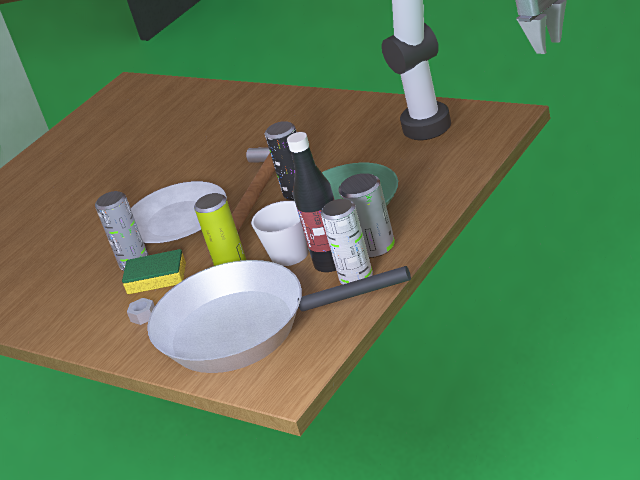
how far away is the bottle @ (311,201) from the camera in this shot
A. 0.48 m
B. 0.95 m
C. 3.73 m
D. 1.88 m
D
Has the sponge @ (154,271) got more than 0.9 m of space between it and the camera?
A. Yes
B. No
A
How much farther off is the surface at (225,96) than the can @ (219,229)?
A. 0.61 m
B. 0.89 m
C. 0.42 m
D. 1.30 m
A
